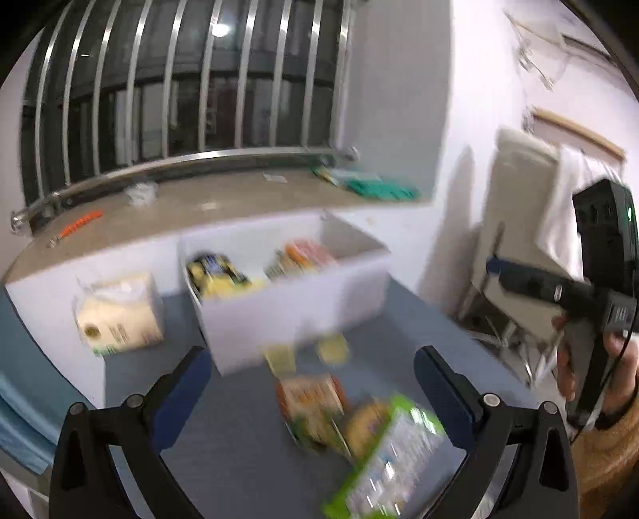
Prompt: Point to the blue-grey counter, then give the depth in meters.
Response: (239, 458), 0.196 m

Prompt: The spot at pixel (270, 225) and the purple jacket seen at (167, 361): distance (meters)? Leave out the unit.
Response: Not in frame.

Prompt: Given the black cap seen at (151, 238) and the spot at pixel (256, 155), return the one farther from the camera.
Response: Can't see any black cap.

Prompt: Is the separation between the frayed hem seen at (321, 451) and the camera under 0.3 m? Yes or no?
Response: Not in the image.

